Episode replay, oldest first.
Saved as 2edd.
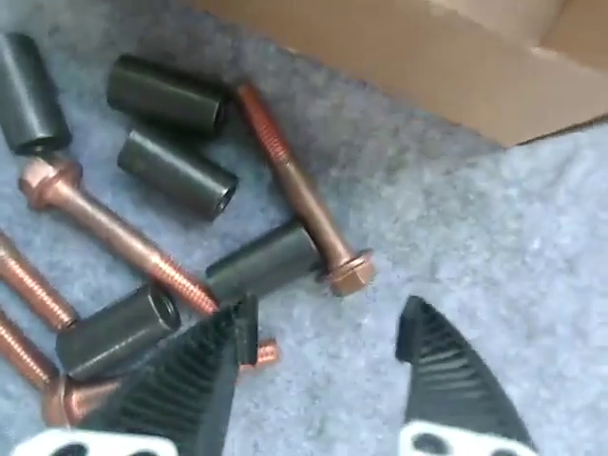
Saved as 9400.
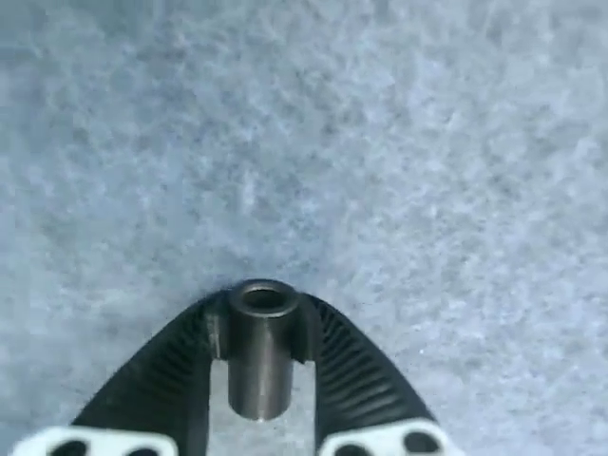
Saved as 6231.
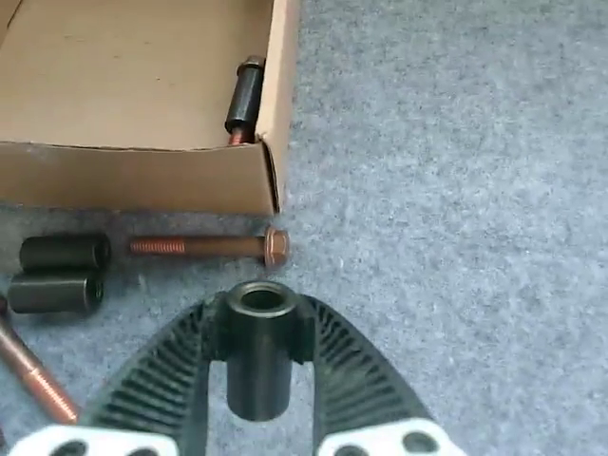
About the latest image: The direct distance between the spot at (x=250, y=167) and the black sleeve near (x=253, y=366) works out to 8.3 cm.
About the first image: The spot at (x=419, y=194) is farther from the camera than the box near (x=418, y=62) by 3.0 cm.
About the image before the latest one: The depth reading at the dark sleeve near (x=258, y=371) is 11.1 cm.
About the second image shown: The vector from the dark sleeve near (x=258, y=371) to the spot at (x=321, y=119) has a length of 6.6 cm.
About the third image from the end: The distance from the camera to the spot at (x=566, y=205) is 14.1 cm.
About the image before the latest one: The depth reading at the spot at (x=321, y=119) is 10.4 cm.
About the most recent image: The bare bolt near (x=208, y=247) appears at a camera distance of 19.7 cm.
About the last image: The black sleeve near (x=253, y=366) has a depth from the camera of 11.3 cm.
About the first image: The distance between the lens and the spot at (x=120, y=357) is 13.4 cm.
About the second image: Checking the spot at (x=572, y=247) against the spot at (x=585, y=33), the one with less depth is the spot at (x=585, y=33).
